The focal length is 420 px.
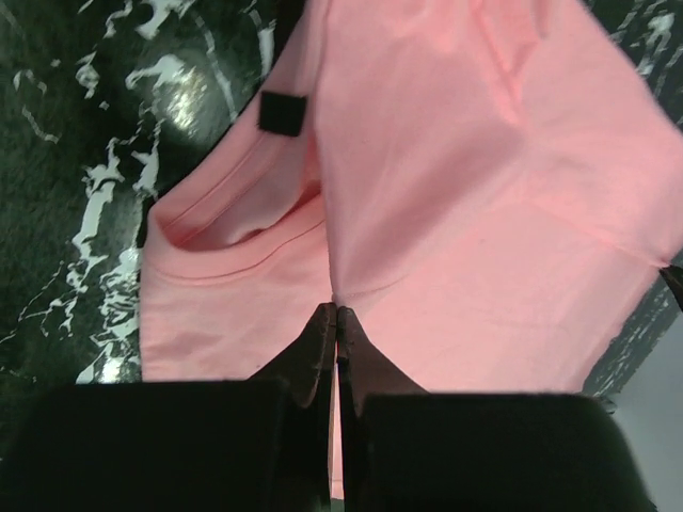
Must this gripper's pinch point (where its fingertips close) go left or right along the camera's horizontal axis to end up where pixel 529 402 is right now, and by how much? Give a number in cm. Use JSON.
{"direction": "right", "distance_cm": 1.7}

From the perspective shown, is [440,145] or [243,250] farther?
[440,145]

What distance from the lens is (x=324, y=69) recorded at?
177mm

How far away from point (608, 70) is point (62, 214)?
1.077 ft

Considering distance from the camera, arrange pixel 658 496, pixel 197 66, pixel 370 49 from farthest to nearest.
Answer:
1. pixel 658 496
2. pixel 370 49
3. pixel 197 66

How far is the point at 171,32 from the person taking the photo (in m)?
0.15

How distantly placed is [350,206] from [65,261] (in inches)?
5.07

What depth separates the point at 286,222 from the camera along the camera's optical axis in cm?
20.5

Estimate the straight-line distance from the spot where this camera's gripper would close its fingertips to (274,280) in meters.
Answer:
0.08

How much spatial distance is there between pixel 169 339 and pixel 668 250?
0.57 m

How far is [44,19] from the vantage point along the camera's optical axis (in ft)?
0.42

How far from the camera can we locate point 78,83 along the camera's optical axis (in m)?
0.14

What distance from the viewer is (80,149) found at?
0.487 ft

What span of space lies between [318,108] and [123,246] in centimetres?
10.3

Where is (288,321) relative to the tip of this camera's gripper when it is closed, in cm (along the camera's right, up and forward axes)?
(-2.9, -1.6, 8.9)

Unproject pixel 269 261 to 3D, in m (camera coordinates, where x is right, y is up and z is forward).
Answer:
(-0.038, -0.001, 0.213)

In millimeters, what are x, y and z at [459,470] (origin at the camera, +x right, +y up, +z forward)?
(9, -16, 31)

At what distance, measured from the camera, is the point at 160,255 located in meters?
0.18

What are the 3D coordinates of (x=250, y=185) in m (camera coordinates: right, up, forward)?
(-0.042, 0.034, 0.187)

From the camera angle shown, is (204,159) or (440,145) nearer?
(204,159)

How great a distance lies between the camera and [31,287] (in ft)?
0.53

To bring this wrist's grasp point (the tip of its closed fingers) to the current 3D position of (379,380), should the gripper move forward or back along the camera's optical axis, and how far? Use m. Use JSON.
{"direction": "back", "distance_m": 0.068}

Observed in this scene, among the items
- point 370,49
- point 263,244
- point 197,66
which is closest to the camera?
point 197,66

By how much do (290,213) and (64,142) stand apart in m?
0.10

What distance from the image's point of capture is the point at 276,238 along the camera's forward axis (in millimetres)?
207

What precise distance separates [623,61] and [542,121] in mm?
79

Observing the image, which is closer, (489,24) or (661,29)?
(489,24)
